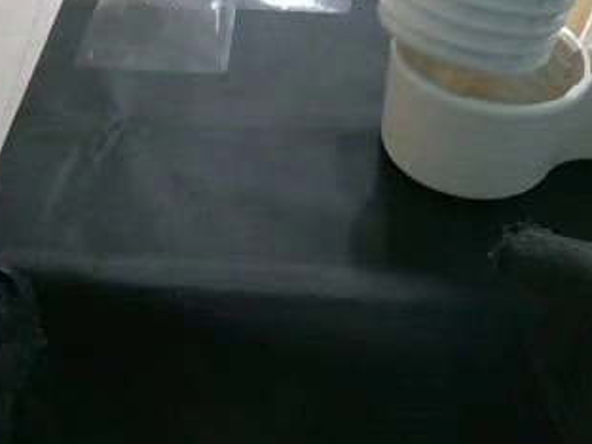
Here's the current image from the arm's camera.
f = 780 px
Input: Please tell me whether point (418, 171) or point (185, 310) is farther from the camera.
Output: point (418, 171)
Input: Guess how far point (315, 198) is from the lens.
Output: 21.4 cm
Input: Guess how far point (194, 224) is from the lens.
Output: 20.4 cm
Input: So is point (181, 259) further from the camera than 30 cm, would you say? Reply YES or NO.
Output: NO
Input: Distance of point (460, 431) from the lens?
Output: 20.0 cm
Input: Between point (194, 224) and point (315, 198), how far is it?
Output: 3.5 cm
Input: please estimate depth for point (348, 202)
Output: 21.4 cm
